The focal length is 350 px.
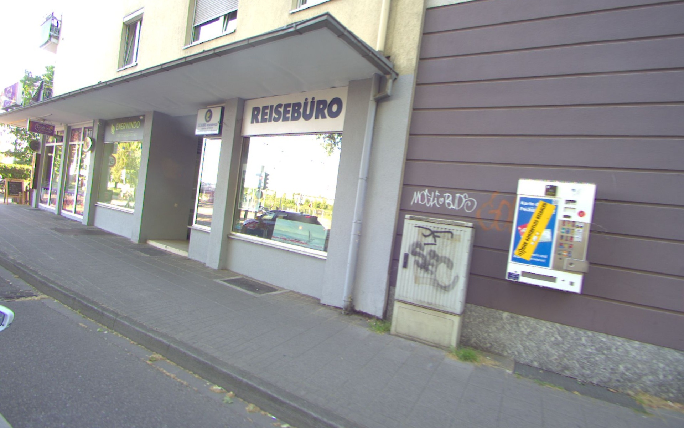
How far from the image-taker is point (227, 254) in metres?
6.71

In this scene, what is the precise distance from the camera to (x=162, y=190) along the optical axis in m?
8.97

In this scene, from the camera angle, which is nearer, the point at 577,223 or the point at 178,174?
the point at 577,223

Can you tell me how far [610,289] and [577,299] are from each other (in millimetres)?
300

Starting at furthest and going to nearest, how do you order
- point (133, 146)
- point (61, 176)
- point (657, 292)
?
point (61, 176) → point (133, 146) → point (657, 292)

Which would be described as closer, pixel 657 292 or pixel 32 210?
pixel 657 292

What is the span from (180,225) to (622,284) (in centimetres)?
932

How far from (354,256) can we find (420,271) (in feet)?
3.25

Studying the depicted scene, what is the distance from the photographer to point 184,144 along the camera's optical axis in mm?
9276

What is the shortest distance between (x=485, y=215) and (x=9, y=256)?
7.72 meters

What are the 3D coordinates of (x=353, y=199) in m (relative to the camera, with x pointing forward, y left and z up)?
(4.87, -0.14, 0.32)

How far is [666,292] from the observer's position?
3275 mm

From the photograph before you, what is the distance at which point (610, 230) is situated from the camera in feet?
11.4

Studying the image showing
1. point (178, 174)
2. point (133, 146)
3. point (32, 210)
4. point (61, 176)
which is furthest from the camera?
point (32, 210)

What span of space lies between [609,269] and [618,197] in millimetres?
693

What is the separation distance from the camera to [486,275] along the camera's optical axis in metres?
4.01

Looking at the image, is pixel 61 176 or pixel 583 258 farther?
pixel 61 176

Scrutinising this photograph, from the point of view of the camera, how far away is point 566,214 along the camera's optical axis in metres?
3.44

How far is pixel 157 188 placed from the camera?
8.85 m

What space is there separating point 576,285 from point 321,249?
3.39 metres

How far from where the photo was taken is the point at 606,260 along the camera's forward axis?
3482 millimetres

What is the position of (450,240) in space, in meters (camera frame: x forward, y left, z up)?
(3.90, -1.19, -0.18)

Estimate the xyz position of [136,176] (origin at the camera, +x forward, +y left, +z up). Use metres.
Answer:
(10.60, 6.25, 1.38)
